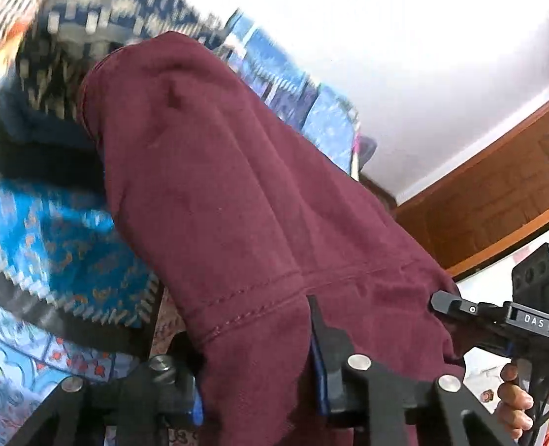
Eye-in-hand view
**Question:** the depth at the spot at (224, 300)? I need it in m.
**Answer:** ~0.090 metres.

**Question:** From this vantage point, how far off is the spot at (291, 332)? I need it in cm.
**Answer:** ~9.1 centimetres.

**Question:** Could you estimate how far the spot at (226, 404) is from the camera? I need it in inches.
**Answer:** ~3.0 inches.

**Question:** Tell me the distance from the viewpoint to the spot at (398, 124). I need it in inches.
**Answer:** ~72.3 inches.

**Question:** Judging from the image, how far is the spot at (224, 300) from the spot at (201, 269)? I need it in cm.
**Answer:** ~1.2 centimetres.

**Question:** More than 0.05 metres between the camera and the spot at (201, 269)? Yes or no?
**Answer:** Yes.

